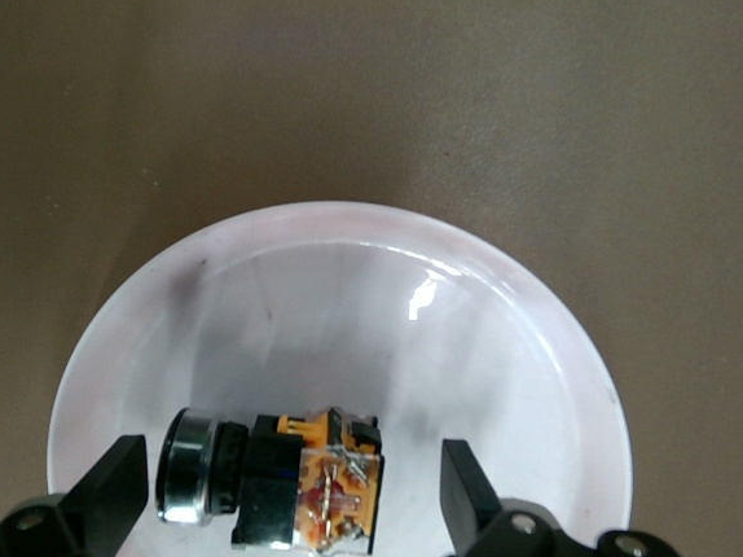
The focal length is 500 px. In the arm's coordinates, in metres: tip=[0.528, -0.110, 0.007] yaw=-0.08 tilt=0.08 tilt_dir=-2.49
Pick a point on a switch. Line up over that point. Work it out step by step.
Switch: at (304, 481)
Spot straight below the gripper: (298, 451)
Gap right in the image ≈ 0.003 m
Gap up in the image ≈ 0.000 m
Image right, in the arm's axes = (cos(yaw), sin(yaw)) = (cos(-0.08), sin(-0.08)) = (0.997, -0.080)
Image up, in the arm's axes = (-sin(yaw), cos(yaw)) = (0.080, 0.997)
Move = gap right * image right + gap up * image up = 0.003 * (0.997, -0.080) + 0.000 * (0.080, 0.997) = (0.003, 0.000) m
New position = tip + move = (0.528, -0.110) + (0.003, 0.000) = (0.531, -0.110) m
Distance to move = sqrt(0.003^2 + 0.000^2) = 0.003 m
Lined up already (within 0.02 m)? 0.003 < 0.02, so yes
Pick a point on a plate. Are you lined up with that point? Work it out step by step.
Plate: at (342, 307)
Spot straight below the gripper: (298, 451)
Gap right in the image ≈ 0.014 m
Gap up in the image ≈ 0.046 m
Image right, in the arm's axes = (cos(yaw), sin(yaw)) = (cos(-0.08), sin(-0.08)) = (0.997, -0.080)
Image up, in the arm's axes = (-sin(yaw), cos(yaw)) = (0.080, 0.997)
Move = gap right * image right + gap up * image up = 0.014 * (0.997, -0.080) + 0.046 * (0.080, 0.997) = (0.018, 0.045) m
New position = tip + move = (0.528, -0.110) + (0.018, 0.045) = (0.546, -0.065) m
Distance to move = sqrt(0.018^2 + 0.045^2) = 0.048 m
Lined up (within 0.02 m)? 0.048 >= 0.02, so no
